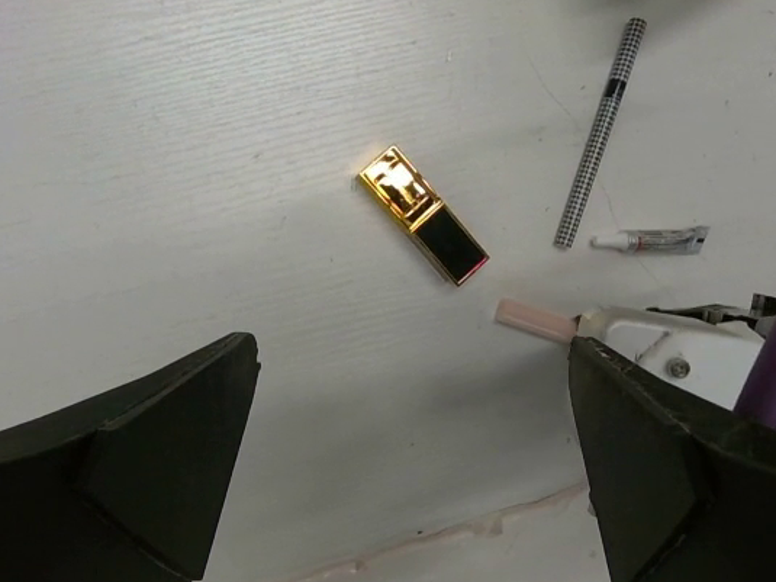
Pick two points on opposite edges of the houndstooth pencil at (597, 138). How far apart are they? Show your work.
Real size ~ 13.0 cm
Endpoints: (562, 246), (638, 18)
Size in the image = sqrt((638 - 562)**2 + (246 - 18)**2) = 240 px
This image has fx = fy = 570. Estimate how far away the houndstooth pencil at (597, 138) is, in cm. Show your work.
Distance from the camera = focal length * real size / size in the image = 570 * 13.0 / 240 = 30.9 cm
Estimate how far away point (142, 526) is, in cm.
9.3
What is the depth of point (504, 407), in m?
0.32
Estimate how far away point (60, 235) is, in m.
0.26
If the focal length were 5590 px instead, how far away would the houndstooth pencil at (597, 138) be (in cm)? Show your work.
Distance from the camera = focal length * real size / size in the image = 5590 * 13.0 / 240 = 302.8 cm
